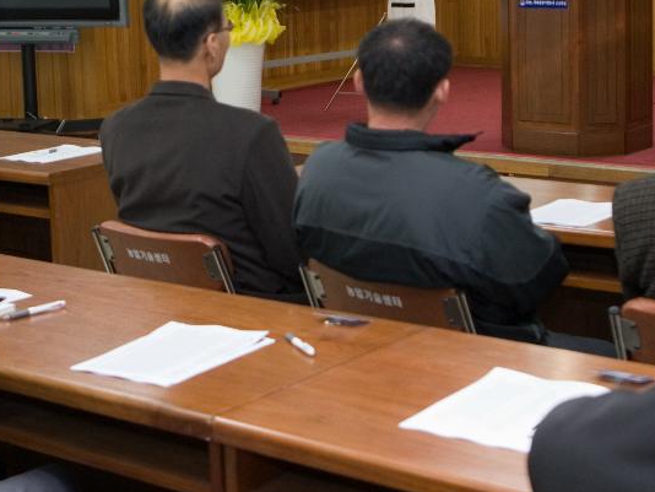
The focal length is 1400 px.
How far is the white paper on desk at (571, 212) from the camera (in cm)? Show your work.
Endpoints: (530, 214), (612, 214)
True size ~ 21.3 cm
Size in the image = 612 - 530 = 82 px
Distance from the camera = focal length * true size / size in the image = 1400 * 21.3 / 82 = 363.7 cm
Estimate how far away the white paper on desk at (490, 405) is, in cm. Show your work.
Endpoints: (399, 425), (606, 388)
True size ~ 30.8 cm
Size in the image = sqrt((606 - 399)**2 + (425 - 388)**2) = 210 px
Distance from the camera = focal length * true size / size in the image = 1400 * 30.8 / 210 = 205.3 cm
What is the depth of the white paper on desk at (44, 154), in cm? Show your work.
Endpoints: (13, 162), (98, 145)
True size ~ 31.3 cm
Size in the image = sqrt((98 - 13)**2 + (162 - 145)**2) = 87 px
Distance from the camera = focal length * true size / size in the image = 1400 * 31.3 / 87 = 503.7 cm
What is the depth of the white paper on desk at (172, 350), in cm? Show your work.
Endpoints: (71, 368), (273, 342)
True size ~ 35.0 cm
Size in the image = sqrt((273 - 71)**2 + (368 - 342)**2) = 204 px
Distance from the camera = focal length * true size / size in the image = 1400 * 35.0 / 204 = 240.2 cm
